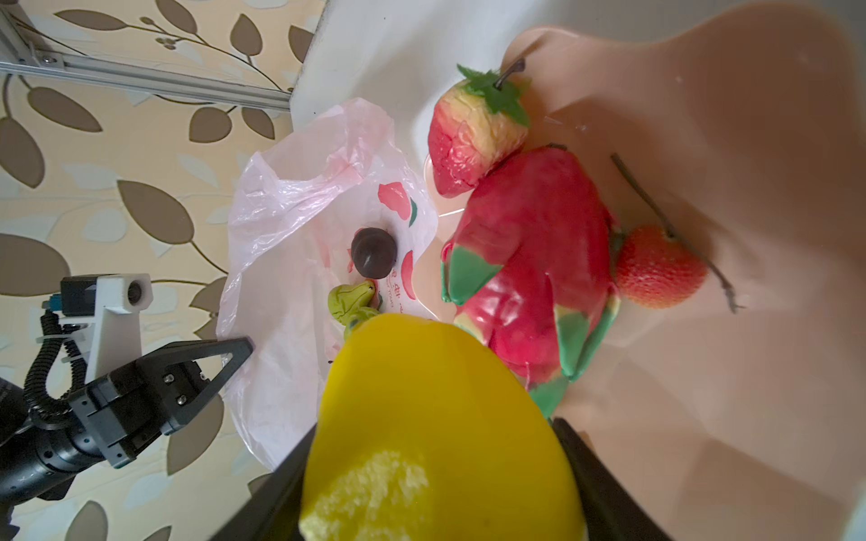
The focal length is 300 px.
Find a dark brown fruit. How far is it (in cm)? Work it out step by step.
Position in the image: (374, 252)
Edges: (350, 253), (397, 253)
Size in pixels = 397 - 350 = 47 px
True size: about 6.0 cm
Distance from the camera = focal length * true size / size in pixels = 300 * 6.0 / 47 = 38.3 cm
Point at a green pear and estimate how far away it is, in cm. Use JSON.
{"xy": [352, 300], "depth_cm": 44.6}
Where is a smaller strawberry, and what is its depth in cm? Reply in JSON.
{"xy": [659, 266], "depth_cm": 14.2}
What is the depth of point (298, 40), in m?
0.552
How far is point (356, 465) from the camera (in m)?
0.065
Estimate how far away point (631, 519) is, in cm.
6.1
